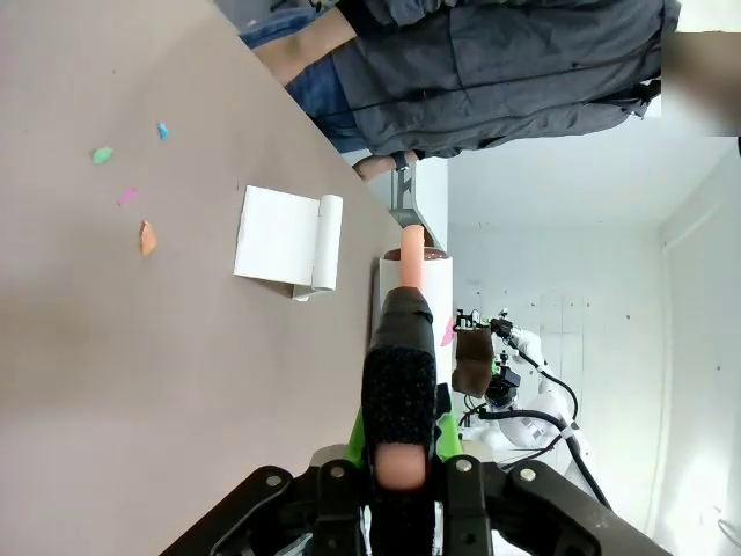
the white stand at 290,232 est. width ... 11 centimetres
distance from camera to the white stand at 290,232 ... 46 centimetres
